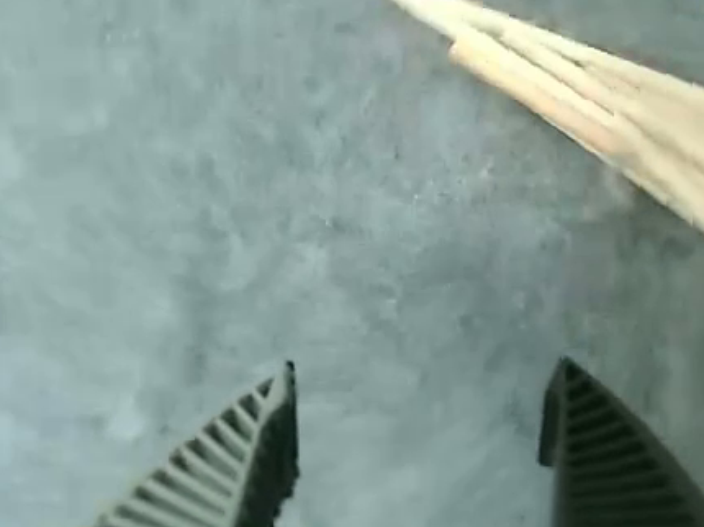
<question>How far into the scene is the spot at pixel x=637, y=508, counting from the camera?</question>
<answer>8.9cm</answer>
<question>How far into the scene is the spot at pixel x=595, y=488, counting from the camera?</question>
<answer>9.3cm</answer>
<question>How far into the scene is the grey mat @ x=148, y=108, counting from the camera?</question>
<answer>20.3cm</answer>
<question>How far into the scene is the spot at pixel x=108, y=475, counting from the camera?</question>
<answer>19.5cm</answer>
